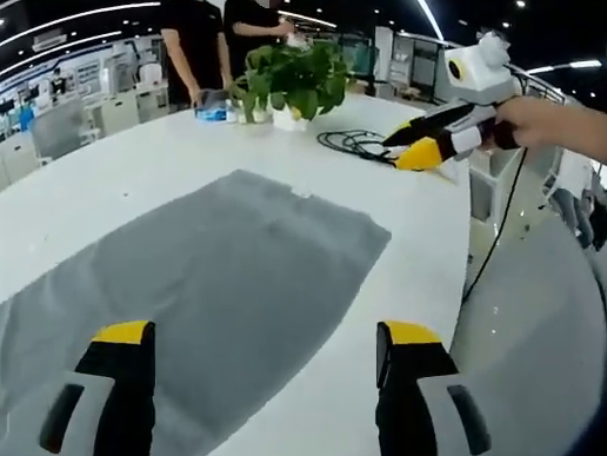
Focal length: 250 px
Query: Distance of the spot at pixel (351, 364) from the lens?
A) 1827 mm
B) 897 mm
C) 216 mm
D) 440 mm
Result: C) 216 mm
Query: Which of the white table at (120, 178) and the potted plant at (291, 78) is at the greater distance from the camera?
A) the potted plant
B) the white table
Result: A) the potted plant
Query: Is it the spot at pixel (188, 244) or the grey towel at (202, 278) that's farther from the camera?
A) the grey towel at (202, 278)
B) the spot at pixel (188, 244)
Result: B) the spot at pixel (188, 244)
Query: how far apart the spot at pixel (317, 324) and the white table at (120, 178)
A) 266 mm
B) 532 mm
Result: B) 532 mm
